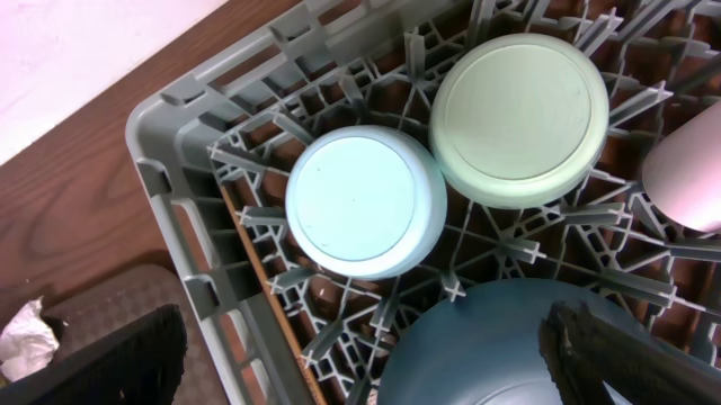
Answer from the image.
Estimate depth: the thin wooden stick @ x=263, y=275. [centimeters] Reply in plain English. About 32.5 centimetres.
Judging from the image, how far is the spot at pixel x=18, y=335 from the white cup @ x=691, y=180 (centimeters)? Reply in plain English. It comes to 56.9 centimetres.
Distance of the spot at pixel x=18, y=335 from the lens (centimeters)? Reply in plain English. About 35.7 centimetres.
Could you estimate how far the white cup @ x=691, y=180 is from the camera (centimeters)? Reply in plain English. 21.5 centimetres, roughly.
